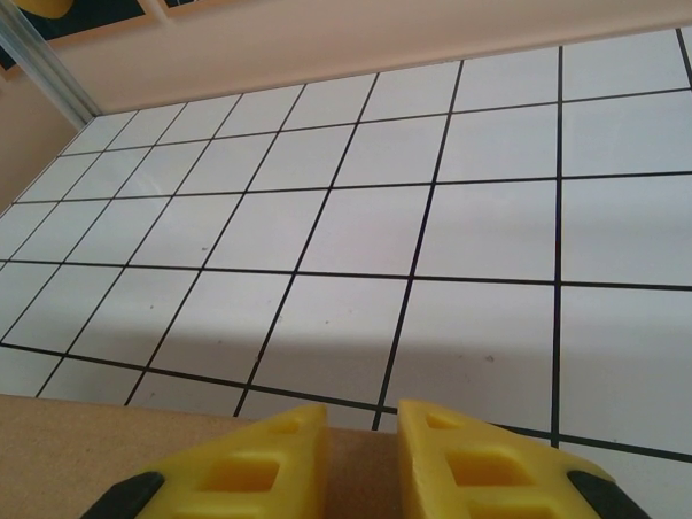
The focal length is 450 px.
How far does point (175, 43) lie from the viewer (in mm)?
643

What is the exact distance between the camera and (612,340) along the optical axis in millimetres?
259

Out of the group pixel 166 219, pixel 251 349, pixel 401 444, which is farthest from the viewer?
pixel 166 219

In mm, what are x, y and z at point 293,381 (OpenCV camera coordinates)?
(-36, 84, 312)

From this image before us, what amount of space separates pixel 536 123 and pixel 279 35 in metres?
0.36

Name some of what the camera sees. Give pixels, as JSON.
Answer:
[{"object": "paper box", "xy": [90, 450]}]

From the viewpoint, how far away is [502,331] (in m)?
0.28

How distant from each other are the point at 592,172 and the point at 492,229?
0.09 m

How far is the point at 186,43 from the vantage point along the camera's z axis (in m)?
0.64

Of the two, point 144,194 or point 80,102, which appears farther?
point 80,102

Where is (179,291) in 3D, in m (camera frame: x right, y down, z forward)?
(-0.150, 0.028, 0.410)

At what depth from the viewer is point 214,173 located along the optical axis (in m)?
0.52

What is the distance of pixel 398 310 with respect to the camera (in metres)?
0.32

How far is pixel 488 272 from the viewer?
31.6cm

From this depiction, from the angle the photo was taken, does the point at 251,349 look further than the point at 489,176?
No

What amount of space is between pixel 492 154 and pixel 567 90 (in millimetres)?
102

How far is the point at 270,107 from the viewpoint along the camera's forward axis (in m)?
0.57

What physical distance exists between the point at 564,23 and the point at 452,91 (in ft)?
0.47
